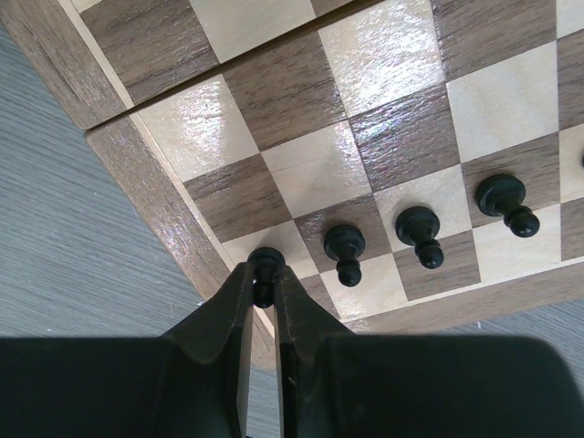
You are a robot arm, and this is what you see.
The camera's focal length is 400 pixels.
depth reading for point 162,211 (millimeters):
146
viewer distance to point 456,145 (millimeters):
133
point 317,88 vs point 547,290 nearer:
point 317,88
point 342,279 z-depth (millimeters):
144
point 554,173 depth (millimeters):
140
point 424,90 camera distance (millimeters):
123
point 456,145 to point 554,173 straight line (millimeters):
37
